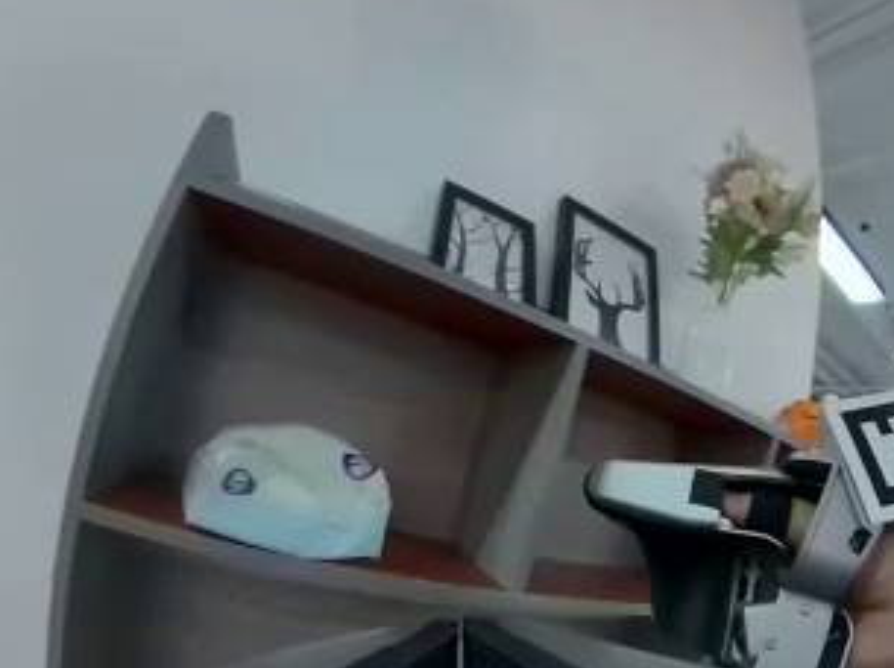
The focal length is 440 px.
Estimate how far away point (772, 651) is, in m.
0.164
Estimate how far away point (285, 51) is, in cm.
39.0
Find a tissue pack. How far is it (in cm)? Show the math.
Pixel: (285, 493)
Edge pixels: (188, 463), (387, 513)
Span in pixels = √((387 - 188)² + (513 - 463)²) = 205 px
Physical span ≈ 13.8 cm
Distance from the camera = focal length · physical span / span in pixels = 440 · 13.8 / 205 = 29.6 cm
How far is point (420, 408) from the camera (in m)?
0.436
